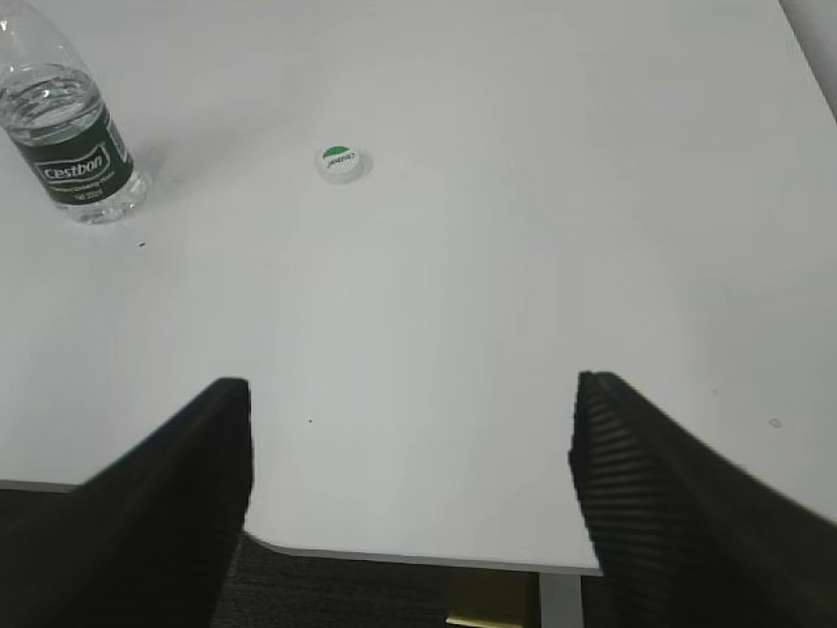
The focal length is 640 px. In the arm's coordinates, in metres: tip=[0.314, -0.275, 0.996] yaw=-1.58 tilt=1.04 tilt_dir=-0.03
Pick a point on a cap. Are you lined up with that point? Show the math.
Cap: at (341, 162)
Where the gripper would land if lowered straight down: (390, 621)
Offset right in the image ≈ -0.041 m
Offset up in the image ≈ 0.306 m
Image right, in the arm's axes = (cos(yaw), sin(yaw)) = (cos(-1.58), sin(-1.58)) = (-0.009, -1.000)
Image up, in the arm's axes = (-sin(yaw), cos(yaw)) = (1.000, -0.009)
Move = offset right × image right + offset up × image up = -0.041 × (-0.009, -1.000) + 0.306 × (1.000, -0.009) = (0.306, 0.038) m
New position = tip + move = (0.314, -0.275) + (0.306, 0.038) = (0.620, -0.237) m
Distance to move = √(0.306² + 0.038²) = 0.308 m
Lined up (within 0.02 m)? 0.308 ≥ 0.02, so no
